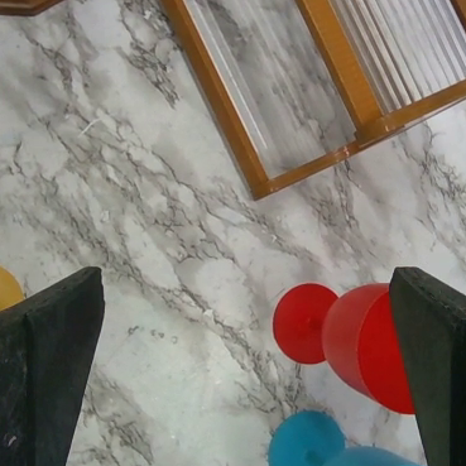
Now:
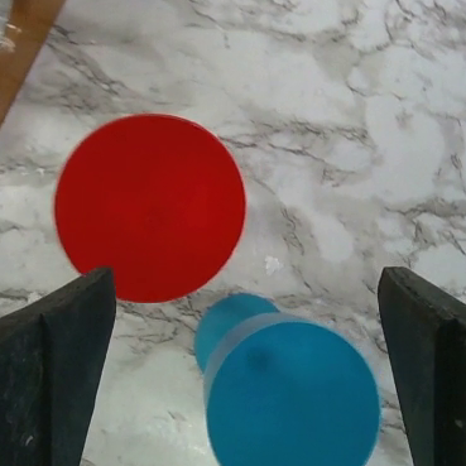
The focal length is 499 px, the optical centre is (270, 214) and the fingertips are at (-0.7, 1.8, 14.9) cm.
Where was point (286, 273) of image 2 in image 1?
[366, 426]
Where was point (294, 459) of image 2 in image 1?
out of view
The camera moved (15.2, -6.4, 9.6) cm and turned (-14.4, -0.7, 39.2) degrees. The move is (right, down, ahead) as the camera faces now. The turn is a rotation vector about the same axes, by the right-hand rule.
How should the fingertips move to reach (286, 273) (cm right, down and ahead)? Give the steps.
In image 1: (366, 426)
Lens distortion: small
Corrected for the turn = (366, 426) rotated by (14.4, 0.7, -39.2) degrees = (434, 197)
Shift in x = 434 - 286 = 148 px
Pixels from centre = 434 - 270 = 164 px
Depth = (focal length * move right - pixels from centre * move ahead) / shift = (499 * 15.2 - 164 * 9.6) / 148 = (7584.8 - 1574.4) / 148 = 6010.4 / 148 = 40.6 cm
Right of the camera = (x - centre x) * depth / focal length = (286 - 270) * 40.6 / 499 = 1.3 cm
Down from the camera = (y - centre y) * depth / focal length = (273 - 214) * 40.6 / 499 = 4.8 cm
From the fingertips = (right, down, depth) - fingertips = (1.3, 4.8, 40.6) - (-0.7, 1.8, 14.9) = (2.0, 3.0, 25.7) cm
Between the fingers? no
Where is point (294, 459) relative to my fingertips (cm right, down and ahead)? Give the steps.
In image 1: out of view, so can't triangulate
Estimated depth ~ 24.2 cm
Right of the camera = (x - centre x) * depth / focal length = (294 - 270) * 24.2 / 499 = 1.2 cm
Down from the camera = (y - centre y) * depth / focal length = (459 - 214) * 24.2 / 499 = 11.9 cm
From the fingertips = (right, down, depth) - fingertips = (1.2, 11.9, 24.2) - (-0.7, 1.8, 14.9) = (1.9, 10.1, 9.3) cm
Between the fingers? no
